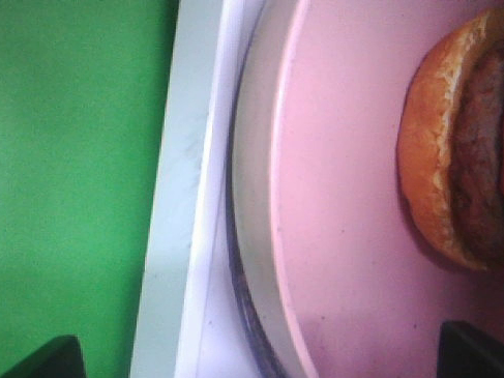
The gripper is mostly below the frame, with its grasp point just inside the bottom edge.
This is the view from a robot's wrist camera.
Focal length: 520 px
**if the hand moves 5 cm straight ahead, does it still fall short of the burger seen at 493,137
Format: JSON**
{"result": true}

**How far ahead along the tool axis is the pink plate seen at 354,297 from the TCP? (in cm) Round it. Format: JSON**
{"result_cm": 7}

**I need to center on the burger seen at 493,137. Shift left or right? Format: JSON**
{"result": "right"}

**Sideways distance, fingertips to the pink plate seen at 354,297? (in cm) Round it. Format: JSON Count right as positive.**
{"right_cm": 4}

